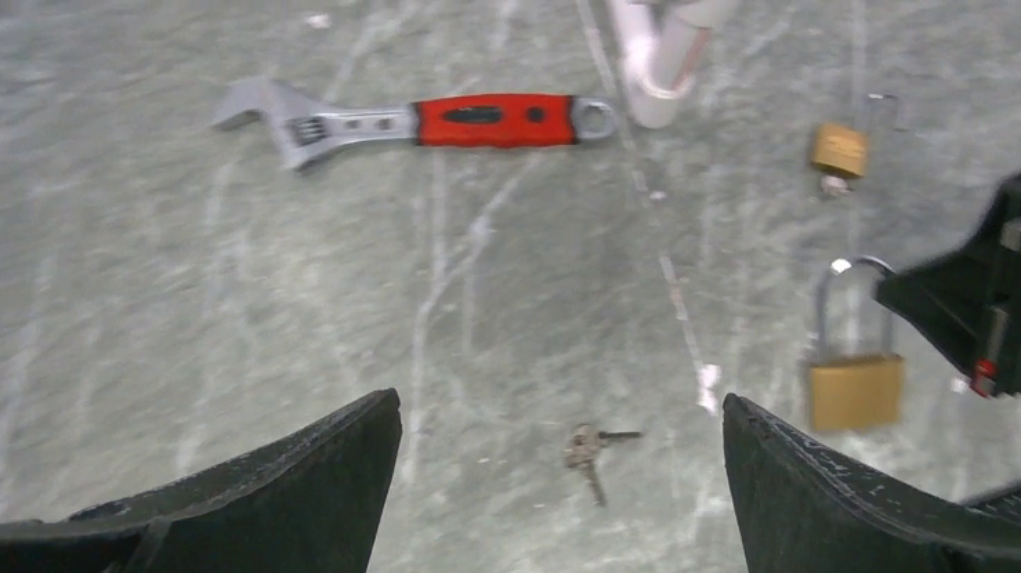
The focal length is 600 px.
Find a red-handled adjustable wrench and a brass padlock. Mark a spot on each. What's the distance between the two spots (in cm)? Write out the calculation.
Red-handled adjustable wrench: pixel (477, 120), depth ≈ 38.5 cm
Brass padlock: pixel (855, 380), depth ≈ 37.9 cm
Offset across the image ≈ 29.5 cm
Depth offset = 38.5 - 37.9 = 0.6 cm
Total distance = √(offset across the image² + depth offset²) = √(29.5² + 0.6²) = 29.5 cm
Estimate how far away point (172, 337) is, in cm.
36.5
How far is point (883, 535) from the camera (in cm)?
6.9
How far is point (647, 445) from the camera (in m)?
0.382
